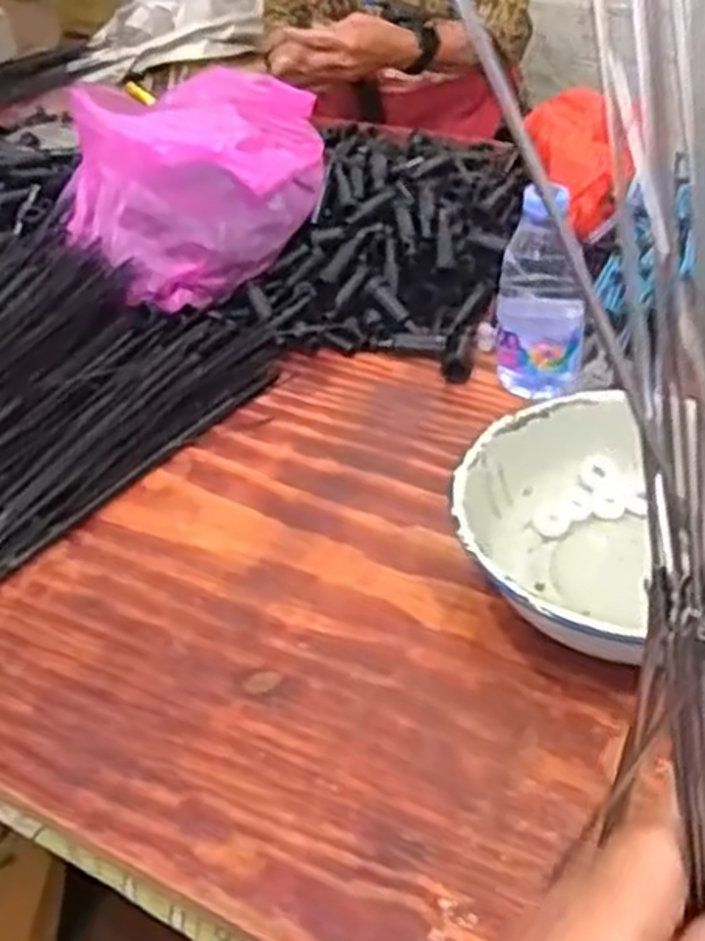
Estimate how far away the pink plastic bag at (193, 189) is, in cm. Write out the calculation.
Edge pixels: (65, 194), (323, 192)
Actual size ≈ 23.0 cm
Size in pixels = sqrt((323 - 65)^2 + (194 - 192)^2) = 258 px
Focal length ≈ 1040 px
Depth = focal length * actual size / size in pixels = 1040 * 23.0 / 258 = 92.7 cm
